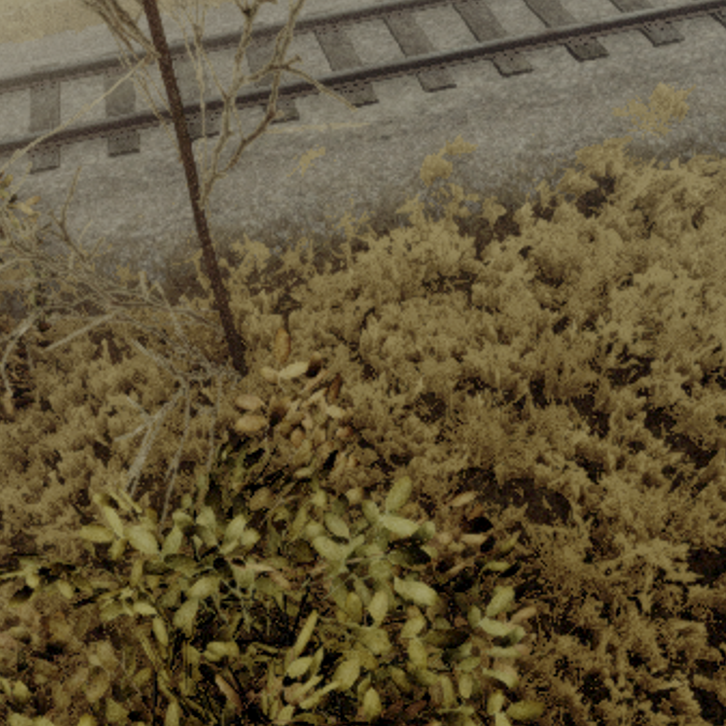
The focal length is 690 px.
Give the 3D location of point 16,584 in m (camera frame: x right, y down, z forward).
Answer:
(-3.07, 1.96, 5.76)

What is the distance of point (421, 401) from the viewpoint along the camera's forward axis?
706cm

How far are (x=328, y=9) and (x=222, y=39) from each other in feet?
5.65

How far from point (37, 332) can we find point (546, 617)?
16.5ft

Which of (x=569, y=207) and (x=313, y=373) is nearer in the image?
(x=313, y=373)

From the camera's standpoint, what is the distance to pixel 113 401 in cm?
666

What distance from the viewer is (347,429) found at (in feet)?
12.0

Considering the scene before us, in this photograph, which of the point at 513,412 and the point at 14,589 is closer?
the point at 14,589

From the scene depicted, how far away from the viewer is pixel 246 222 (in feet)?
26.4

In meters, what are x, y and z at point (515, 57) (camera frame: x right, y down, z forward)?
(1.95, -4.03, 9.44)

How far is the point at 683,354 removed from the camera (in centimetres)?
694

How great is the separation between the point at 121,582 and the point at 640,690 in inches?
159

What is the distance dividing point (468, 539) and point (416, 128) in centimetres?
631

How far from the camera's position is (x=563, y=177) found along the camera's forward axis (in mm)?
8350

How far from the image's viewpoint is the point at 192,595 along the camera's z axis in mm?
2794

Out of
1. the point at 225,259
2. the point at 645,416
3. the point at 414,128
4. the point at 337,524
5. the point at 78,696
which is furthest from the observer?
the point at 414,128

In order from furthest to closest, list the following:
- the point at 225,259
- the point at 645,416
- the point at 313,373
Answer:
1. the point at 225,259
2. the point at 645,416
3. the point at 313,373

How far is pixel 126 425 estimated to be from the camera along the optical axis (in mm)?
6614

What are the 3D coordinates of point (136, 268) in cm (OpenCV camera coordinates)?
(-267, -110, 783)

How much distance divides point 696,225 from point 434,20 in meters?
4.70

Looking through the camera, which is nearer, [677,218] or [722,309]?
[722,309]

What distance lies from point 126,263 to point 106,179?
51.3 inches

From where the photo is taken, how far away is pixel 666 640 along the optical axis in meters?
5.63
